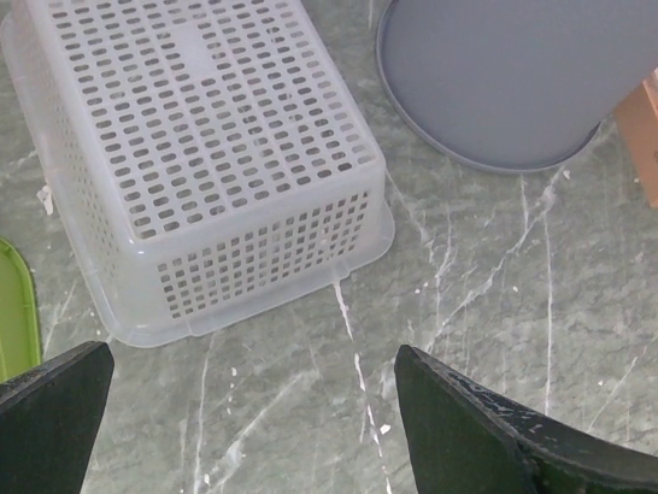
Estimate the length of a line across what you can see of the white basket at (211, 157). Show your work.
Real size ≈ 24.8 cm
Edges: (52, 189), (339, 78)
Apparent size = sqrt((339 - 52)^2 + (189 - 78)^2) = 308 px
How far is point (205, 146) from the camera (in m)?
0.354
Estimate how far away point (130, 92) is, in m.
0.358
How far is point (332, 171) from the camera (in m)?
0.360
